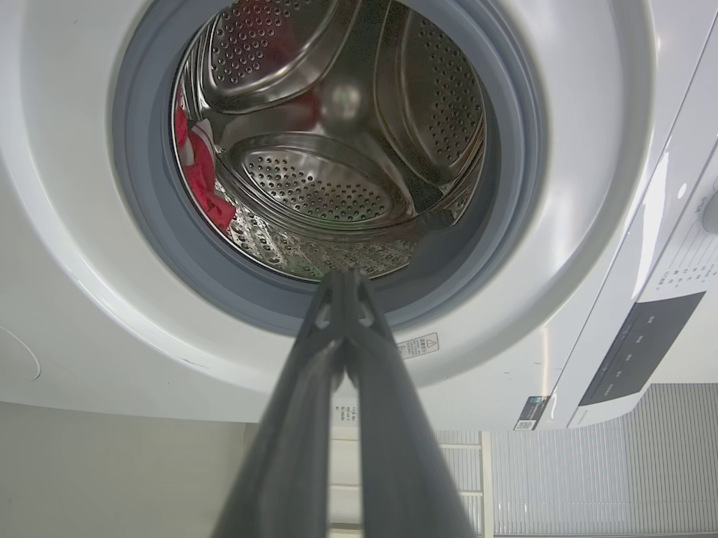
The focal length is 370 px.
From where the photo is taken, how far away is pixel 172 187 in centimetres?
36.2

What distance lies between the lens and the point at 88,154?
29.9 centimetres

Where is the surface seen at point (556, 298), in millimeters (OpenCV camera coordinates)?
(183, 28, 348)

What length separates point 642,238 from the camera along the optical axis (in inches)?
12.19

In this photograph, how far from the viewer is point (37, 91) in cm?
26.9

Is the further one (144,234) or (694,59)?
(144,234)

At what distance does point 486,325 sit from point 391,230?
42.0 cm

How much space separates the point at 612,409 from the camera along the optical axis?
17.69 inches

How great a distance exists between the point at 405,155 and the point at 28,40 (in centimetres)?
54.9

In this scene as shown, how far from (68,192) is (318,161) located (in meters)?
0.443

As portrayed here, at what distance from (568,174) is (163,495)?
3.776 feet

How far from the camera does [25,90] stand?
0.879ft

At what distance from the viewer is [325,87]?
61.5 cm

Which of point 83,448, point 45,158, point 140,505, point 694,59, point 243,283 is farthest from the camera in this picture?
point 140,505

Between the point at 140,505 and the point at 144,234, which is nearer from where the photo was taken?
the point at 144,234

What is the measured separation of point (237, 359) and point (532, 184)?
35.1 centimetres

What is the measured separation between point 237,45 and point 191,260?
0.429m

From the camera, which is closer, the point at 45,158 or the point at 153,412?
the point at 45,158

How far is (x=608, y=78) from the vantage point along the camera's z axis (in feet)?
0.839

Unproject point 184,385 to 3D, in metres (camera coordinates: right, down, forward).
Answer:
(-0.202, 0.134, 0.426)

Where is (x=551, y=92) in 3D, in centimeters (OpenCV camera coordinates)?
(13.9, -12.8, 26.5)

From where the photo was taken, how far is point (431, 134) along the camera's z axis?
656mm

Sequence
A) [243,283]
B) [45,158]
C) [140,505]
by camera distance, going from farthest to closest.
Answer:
[140,505], [243,283], [45,158]
